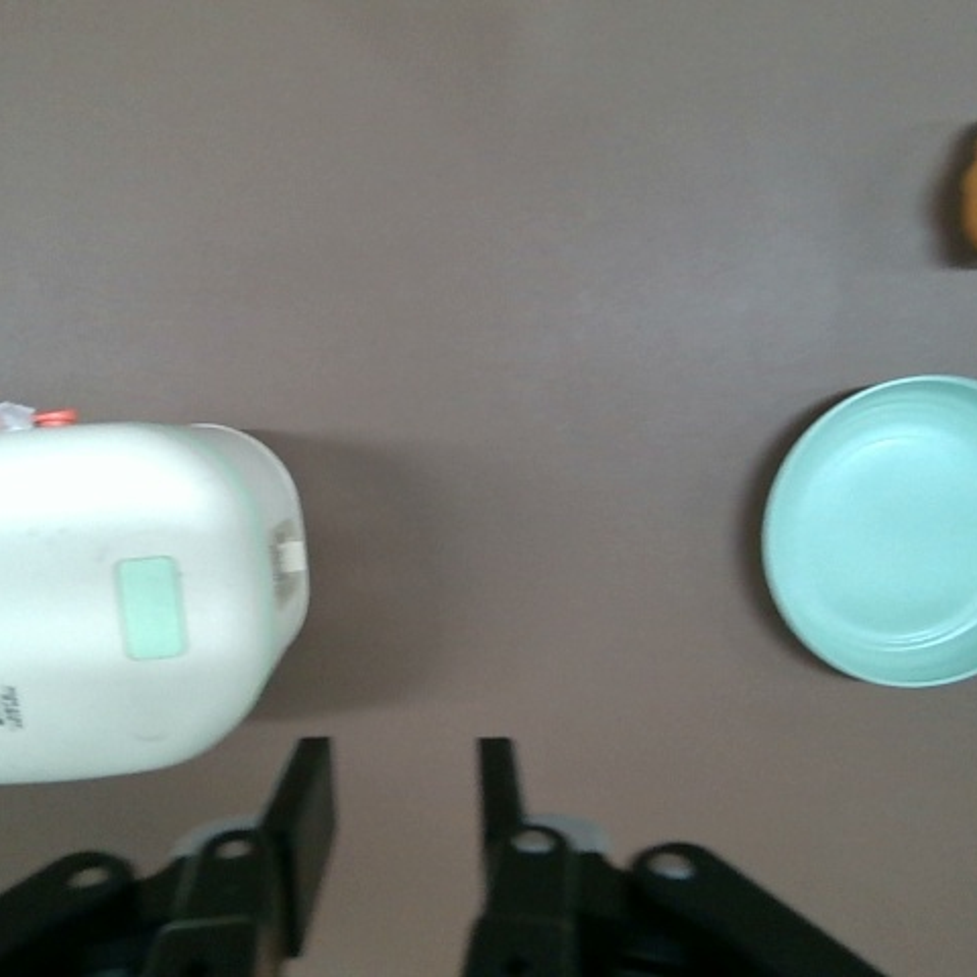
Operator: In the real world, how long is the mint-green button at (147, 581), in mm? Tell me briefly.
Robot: around 44 mm
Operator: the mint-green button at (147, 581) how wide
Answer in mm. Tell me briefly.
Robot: The mint-green button at (147, 581): about 26 mm.
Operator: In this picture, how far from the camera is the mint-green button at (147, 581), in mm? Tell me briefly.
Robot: Somewhere near 336 mm.
